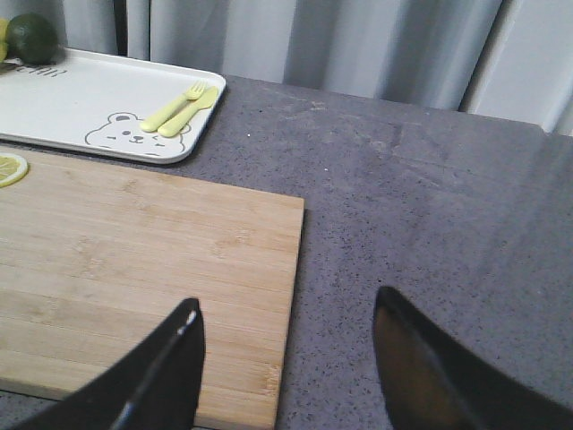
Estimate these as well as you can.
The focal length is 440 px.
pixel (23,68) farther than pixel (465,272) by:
219 mm.
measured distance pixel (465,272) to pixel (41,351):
358 mm.
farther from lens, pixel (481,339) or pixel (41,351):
Pixel (481,339).
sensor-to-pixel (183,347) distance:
91 mm.
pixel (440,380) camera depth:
72 mm.
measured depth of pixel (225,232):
402 mm.
